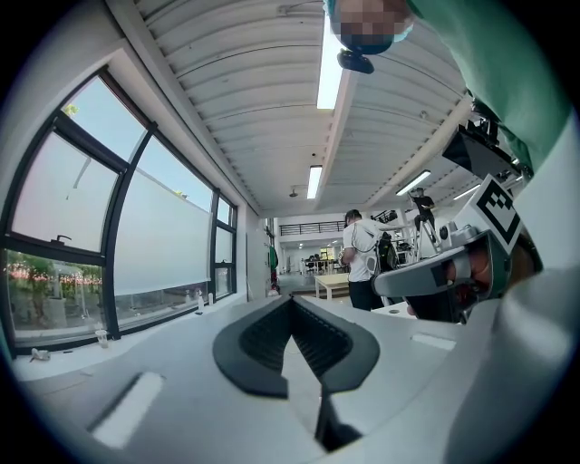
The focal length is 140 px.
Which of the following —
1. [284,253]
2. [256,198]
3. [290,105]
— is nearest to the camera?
[290,105]

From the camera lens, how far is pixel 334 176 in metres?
2.897

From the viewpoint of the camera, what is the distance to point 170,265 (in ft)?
4.522

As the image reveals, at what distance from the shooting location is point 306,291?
3858 mm

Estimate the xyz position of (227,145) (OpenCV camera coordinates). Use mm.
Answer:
(-980, -1371, 1897)

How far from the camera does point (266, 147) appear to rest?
204.0 centimetres

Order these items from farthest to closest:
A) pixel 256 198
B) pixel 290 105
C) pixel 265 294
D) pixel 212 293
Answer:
pixel 256 198 → pixel 265 294 → pixel 212 293 → pixel 290 105

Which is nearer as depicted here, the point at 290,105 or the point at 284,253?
the point at 290,105

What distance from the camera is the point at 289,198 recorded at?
389.9 cm

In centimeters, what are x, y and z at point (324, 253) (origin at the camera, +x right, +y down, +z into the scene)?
(131.8, 84.7, 484.9)

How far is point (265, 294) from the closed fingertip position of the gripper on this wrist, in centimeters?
316.2

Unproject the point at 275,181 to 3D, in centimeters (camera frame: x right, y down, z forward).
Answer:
(-29.5, -112.5, 306.0)

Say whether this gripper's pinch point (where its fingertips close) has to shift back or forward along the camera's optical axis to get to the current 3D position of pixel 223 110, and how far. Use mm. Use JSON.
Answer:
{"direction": "forward", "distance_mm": 1187}

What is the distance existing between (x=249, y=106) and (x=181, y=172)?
133.6cm

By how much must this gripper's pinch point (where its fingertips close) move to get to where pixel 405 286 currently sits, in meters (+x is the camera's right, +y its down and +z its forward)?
(0.091, -0.005, -0.020)

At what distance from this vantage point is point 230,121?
4.894 feet

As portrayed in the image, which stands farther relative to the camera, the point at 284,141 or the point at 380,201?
the point at 380,201

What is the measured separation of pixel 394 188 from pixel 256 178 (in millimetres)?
3579

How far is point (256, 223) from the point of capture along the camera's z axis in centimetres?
423.4

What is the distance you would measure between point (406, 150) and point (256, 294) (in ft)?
14.400

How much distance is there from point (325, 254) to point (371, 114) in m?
4.257

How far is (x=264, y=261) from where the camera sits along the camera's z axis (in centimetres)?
308.7

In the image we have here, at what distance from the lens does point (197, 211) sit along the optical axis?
199.1cm

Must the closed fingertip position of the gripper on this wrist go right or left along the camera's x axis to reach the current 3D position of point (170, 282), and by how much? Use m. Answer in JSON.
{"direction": "left", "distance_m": 1.481}

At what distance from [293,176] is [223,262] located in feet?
7.822

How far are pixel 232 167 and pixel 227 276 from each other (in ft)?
7.655
